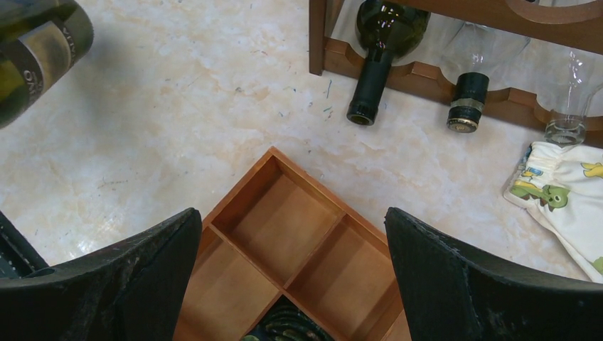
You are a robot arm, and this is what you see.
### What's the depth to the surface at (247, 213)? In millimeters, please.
Roughly 307 millimeters from the viewpoint.

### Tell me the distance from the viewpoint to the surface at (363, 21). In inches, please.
I'd say 12.4 inches.

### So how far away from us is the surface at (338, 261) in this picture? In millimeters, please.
Around 294 millimeters.

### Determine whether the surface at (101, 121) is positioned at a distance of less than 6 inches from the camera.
No

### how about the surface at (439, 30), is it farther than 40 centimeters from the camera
No

